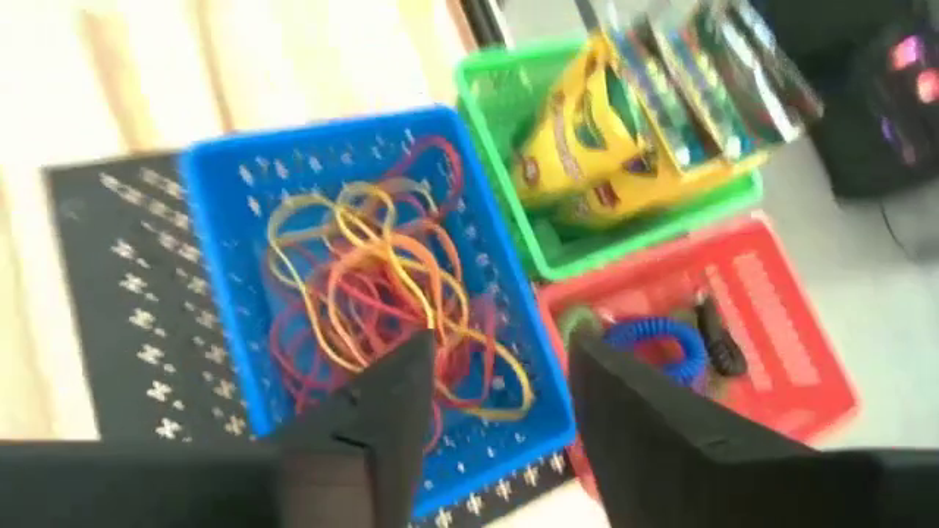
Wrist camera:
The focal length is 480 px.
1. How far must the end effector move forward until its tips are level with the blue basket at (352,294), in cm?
9.5 centimeters
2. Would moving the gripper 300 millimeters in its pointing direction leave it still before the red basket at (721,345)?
no
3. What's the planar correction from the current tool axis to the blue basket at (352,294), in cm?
6.0 centimeters left, then 2.8 centimeters down
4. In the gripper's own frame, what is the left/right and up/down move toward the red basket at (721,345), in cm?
12.6 centimeters right, then 7.3 centimeters down
